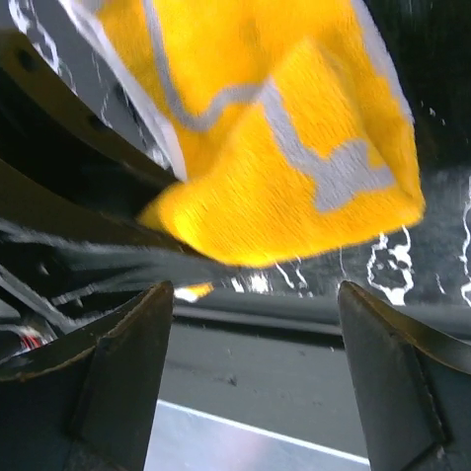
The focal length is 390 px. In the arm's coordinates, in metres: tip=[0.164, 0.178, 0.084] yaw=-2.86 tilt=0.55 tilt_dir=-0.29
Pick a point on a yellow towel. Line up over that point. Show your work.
Yellow towel: pixel (278, 94)
Going straight down, the gripper lands at: (320, 208)
Offset right in the picture ≈ -0.001 m
Offset up in the picture ≈ 0.068 m
Picture right, in the arm's axes = (cos(yaw), sin(yaw)) = (cos(-2.86), sin(-2.86)) = (-0.961, -0.278)
Picture up, in the arm's axes = (-sin(yaw), cos(yaw)) = (0.278, -0.961)
Move = offset right · picture right + offset up · picture up = -0.001 · (-0.961, -0.278) + 0.068 · (0.278, -0.961) = (0.020, -0.065) m
Goal = tip + move = (0.164, 0.178) + (0.020, -0.065) = (0.184, 0.113) m
Distance to move = √(0.020² + (-0.065)²) = 0.068 m
Lined up before the move (within 0.02 m)? 0.068 ≥ 0.02, so no
